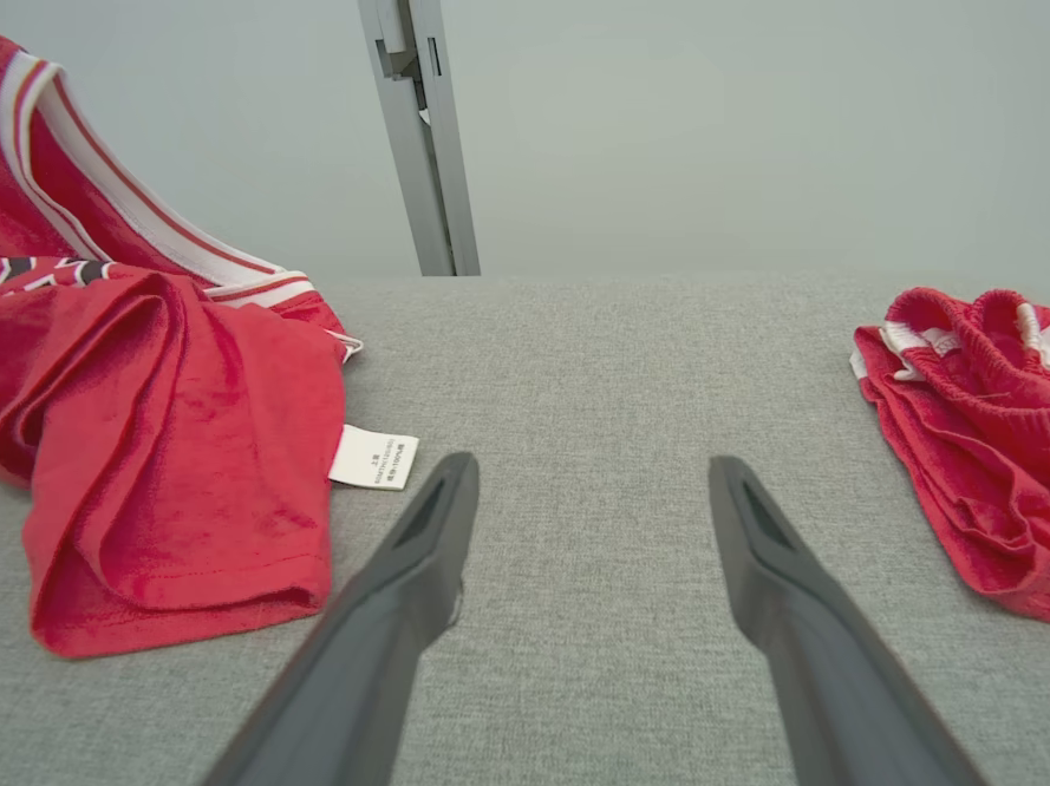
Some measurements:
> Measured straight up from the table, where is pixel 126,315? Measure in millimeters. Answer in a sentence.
Measured up from the table, pixel 126,315 is at 64 mm.
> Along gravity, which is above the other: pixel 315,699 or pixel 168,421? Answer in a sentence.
The one that's higher is pixel 315,699.
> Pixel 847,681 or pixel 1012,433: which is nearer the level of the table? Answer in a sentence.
Of pixel 847,681 and pixel 1012,433, pixel 1012,433 is lower.
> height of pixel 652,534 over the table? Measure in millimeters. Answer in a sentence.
Measured up from the table, pixel 652,534 is at 0 mm.
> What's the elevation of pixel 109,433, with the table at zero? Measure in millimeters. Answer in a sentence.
Relative to the table, the height of pixel 109,433 is 39 mm.
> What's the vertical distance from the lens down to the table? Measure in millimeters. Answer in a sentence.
The lens's height over the table is 173 mm.
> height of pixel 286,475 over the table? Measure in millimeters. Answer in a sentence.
Pixel 286,475 is 26 mm above the table.
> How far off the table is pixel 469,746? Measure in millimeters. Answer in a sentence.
Measured up from the table, pixel 469,746 is at 0 mm.
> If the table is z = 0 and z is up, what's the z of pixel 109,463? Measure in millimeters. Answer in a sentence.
Measured up from the table, pixel 109,463 is at 35 mm.
